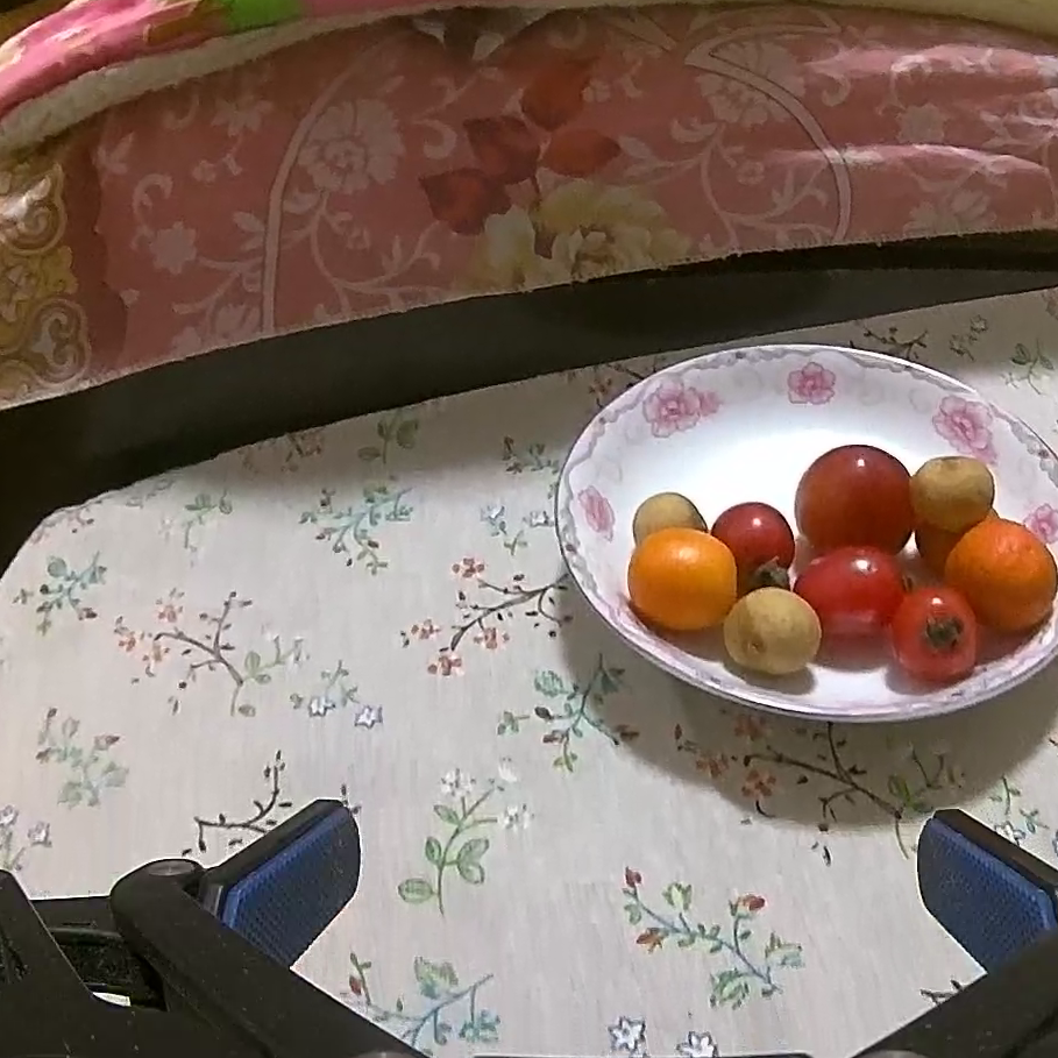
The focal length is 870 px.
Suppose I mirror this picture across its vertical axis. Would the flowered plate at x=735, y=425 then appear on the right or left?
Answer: left
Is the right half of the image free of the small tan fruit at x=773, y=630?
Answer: no
